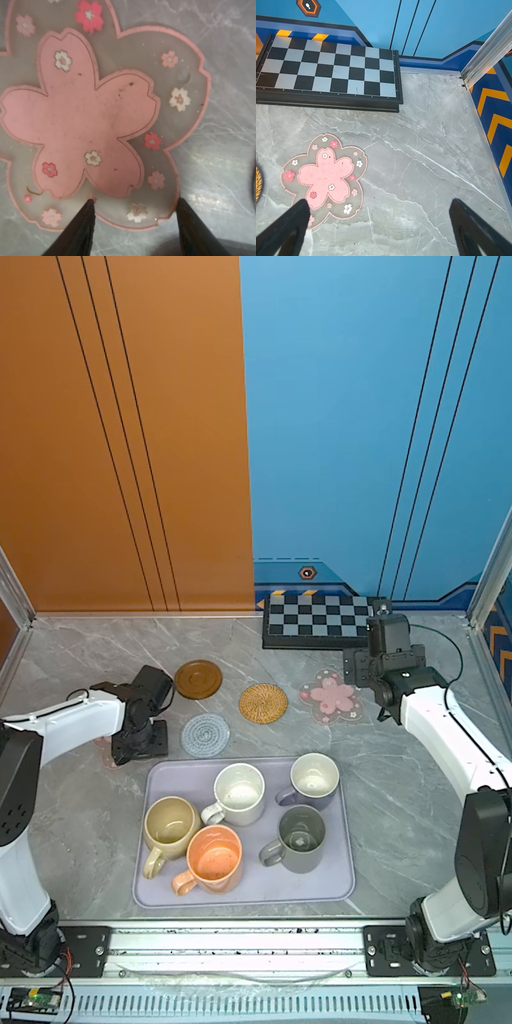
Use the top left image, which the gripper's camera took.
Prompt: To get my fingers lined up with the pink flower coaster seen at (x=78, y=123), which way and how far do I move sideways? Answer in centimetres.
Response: It's 3.5 centimetres to the left.

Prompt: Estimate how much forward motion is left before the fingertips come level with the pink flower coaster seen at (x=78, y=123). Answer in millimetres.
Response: The pink flower coaster seen at (x=78, y=123): 21 millimetres.

